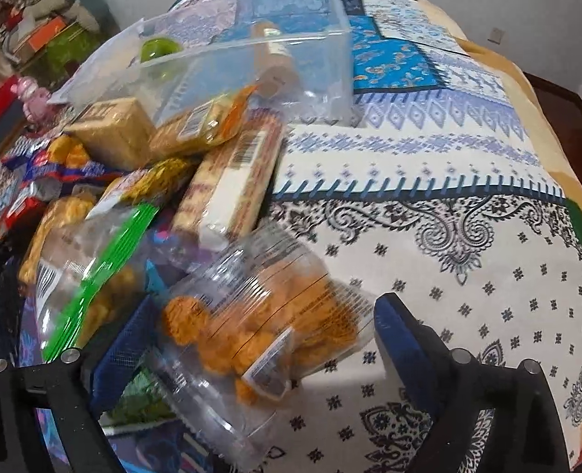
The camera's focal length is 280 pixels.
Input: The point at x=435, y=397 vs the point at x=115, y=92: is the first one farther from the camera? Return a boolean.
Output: false
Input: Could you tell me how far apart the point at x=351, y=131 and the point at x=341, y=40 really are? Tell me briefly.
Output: roughly 70 mm
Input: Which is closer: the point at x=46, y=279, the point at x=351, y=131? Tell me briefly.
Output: The point at x=46, y=279.
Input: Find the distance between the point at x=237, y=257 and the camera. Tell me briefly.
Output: 122 mm.
